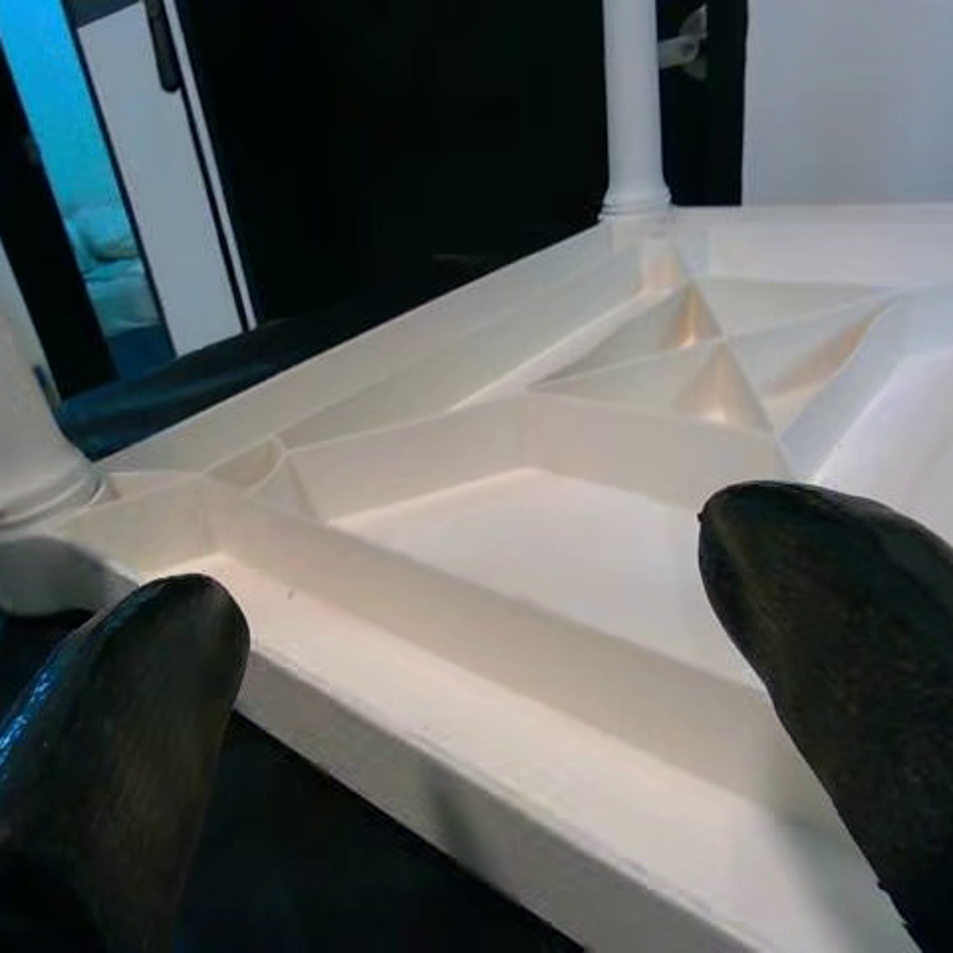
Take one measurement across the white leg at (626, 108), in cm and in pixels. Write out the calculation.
Physical size ≈ 3.4 cm
Opposite edges: (608, 108), (660, 108)
Apparent size = 660 − 608 = 52 px
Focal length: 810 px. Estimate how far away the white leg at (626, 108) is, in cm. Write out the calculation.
Distance = focal length × physical size / apparent size = 810 × 3.4 / 52 = 53.0 cm
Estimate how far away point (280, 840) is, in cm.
18.2
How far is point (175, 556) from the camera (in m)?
0.274
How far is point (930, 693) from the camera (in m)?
0.063
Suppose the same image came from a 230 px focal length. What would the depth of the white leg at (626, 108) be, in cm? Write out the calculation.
Distance = focal length × physical size / apparent size = 230 × 3.4 / 52 = 15.0 cm
